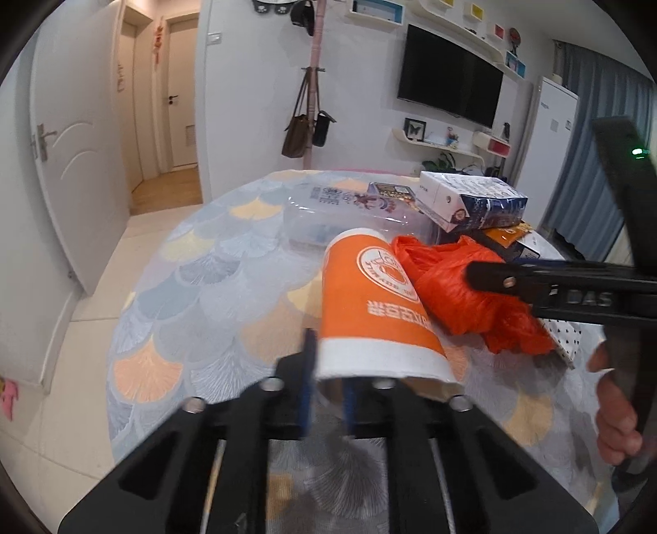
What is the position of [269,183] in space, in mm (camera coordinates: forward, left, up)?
(336, 83, 126)

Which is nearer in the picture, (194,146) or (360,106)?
(360,106)

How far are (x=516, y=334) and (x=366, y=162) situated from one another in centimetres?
182.6

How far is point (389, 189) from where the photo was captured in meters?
0.310

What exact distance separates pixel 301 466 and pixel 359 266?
0.364 feet

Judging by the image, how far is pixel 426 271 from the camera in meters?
0.159

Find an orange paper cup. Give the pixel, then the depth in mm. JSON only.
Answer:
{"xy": [370, 312], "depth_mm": 102}

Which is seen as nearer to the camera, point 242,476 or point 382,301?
point 242,476

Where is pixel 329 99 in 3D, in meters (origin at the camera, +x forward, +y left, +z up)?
(1.374, -0.008, 1.129)

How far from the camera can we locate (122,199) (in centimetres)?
150.8

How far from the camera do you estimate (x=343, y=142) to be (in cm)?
160.1

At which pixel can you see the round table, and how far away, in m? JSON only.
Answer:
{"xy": [197, 288], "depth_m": 0.186}

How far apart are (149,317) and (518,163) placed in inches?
119.53

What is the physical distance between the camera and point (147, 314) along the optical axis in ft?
0.523

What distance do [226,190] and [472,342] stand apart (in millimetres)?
1779

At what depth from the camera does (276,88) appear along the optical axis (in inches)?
48.73

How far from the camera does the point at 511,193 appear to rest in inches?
8.23

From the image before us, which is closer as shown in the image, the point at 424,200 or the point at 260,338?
the point at 260,338

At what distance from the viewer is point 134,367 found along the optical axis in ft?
0.412
